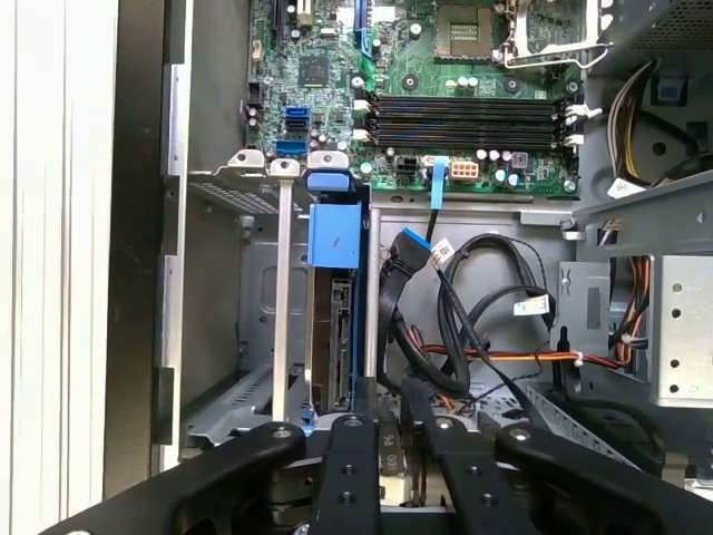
Input: So which is further, the surface at [182, 227] or the surface at [392, 161]?
Output: surface at [392, 161]
Input: what depth is the disk seen at [335, 336] at
Use metres.
Output: 0.190
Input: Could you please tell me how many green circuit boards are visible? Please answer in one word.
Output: One
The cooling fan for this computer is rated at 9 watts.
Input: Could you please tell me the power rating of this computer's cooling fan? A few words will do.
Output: 9 watts
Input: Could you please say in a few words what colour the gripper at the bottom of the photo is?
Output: Mostly black
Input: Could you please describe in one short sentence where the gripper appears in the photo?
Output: The gripper is at the bottom of the photo.
